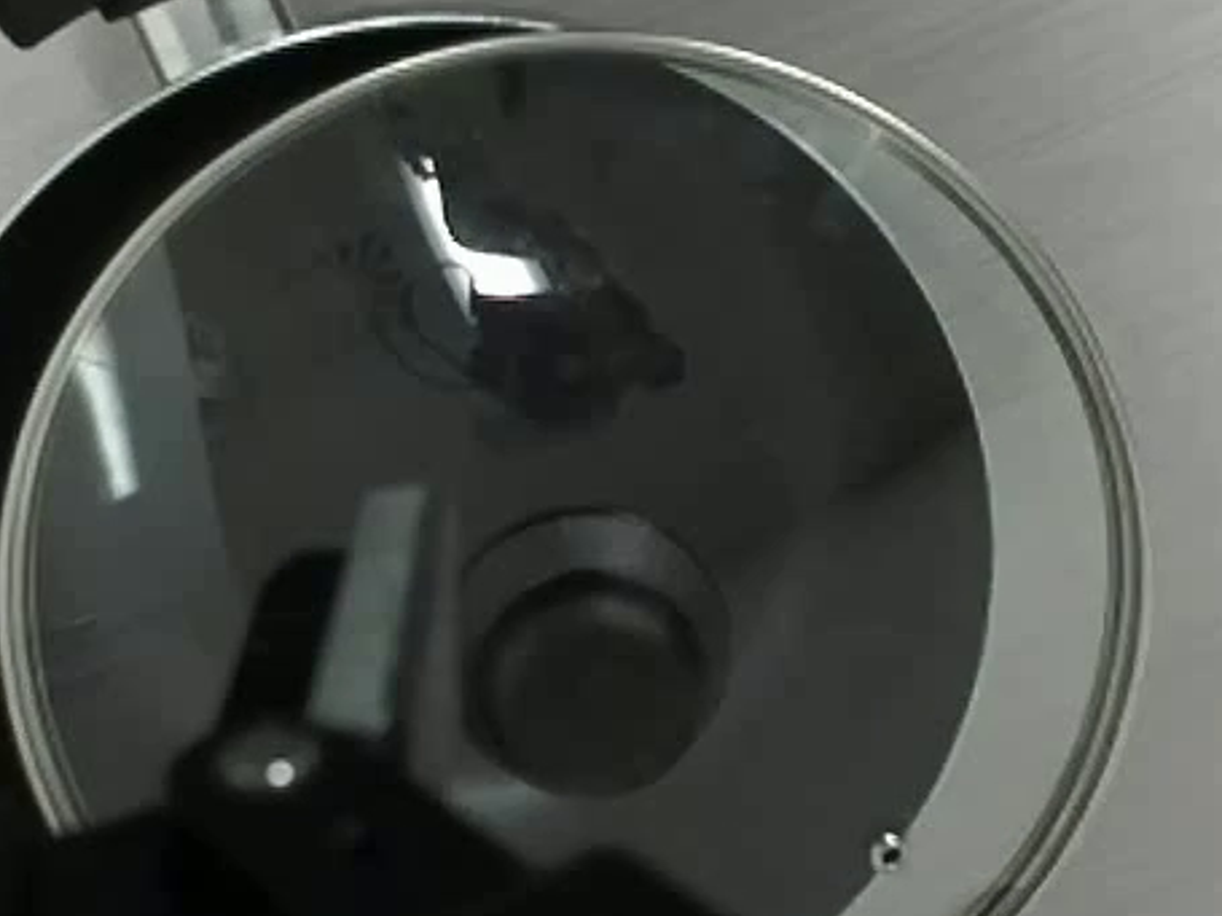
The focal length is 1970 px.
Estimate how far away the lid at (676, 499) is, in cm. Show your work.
True size ≈ 23.3 cm
Edges: (51, 357), (1138, 604)
Apparent size = sqrt((1138 - 51)^2 + (604 - 357)^2) = 1115 px
Depth = focal length * true size / apparent size = 1970 * 23.3 / 1115 = 41.2 cm
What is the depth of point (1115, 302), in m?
0.543
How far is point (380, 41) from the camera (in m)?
0.409
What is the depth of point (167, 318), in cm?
41.8
